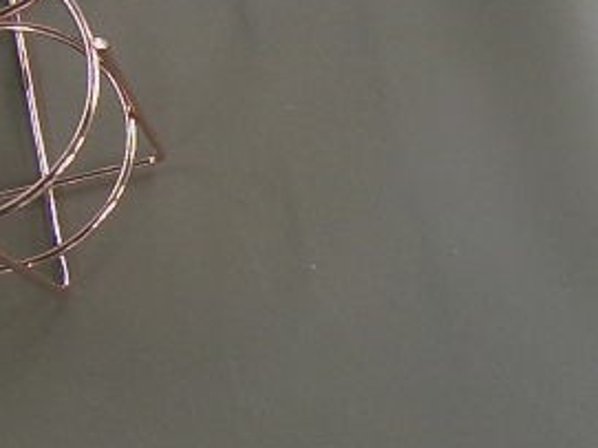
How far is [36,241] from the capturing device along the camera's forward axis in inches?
16.23

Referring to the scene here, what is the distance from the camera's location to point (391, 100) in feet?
1.380

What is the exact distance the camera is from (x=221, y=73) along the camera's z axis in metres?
0.424

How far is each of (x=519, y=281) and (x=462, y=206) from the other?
0.125ft

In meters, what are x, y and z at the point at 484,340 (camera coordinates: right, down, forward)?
(0.072, 0.046, 0.399)

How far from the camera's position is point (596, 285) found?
0.402 m

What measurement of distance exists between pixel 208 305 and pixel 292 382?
1.72 inches

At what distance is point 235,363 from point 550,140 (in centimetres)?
15.5

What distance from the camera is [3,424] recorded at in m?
0.398

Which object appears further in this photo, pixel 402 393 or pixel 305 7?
pixel 305 7

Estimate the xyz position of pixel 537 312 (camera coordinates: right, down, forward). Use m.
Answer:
(0.094, 0.035, 0.401)

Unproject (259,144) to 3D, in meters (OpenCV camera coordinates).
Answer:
(-0.016, -0.032, 0.418)

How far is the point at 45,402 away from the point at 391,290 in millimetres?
134

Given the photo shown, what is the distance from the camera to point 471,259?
15.98 inches

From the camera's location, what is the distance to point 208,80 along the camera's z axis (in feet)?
1.391

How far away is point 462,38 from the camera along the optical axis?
0.425 metres

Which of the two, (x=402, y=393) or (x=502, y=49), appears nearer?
(x=402, y=393)

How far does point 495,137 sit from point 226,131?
109 mm

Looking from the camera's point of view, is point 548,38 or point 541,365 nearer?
point 541,365

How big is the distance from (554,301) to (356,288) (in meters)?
0.079

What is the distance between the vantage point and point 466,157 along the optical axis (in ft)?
1.360
